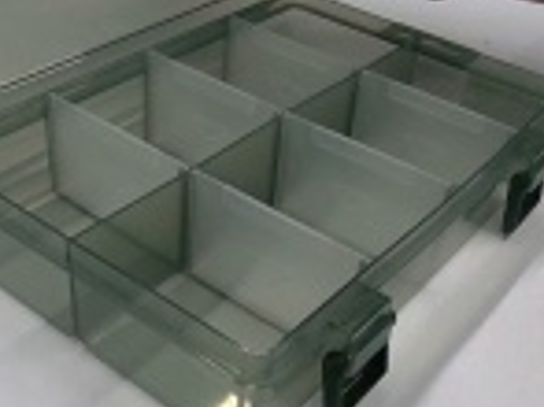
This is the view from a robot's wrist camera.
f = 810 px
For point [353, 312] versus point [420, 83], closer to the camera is point [353, 312].
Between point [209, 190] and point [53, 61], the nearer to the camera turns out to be point [209, 190].
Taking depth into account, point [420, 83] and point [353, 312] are 17 cm apart.
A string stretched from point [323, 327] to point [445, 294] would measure 9 cm.
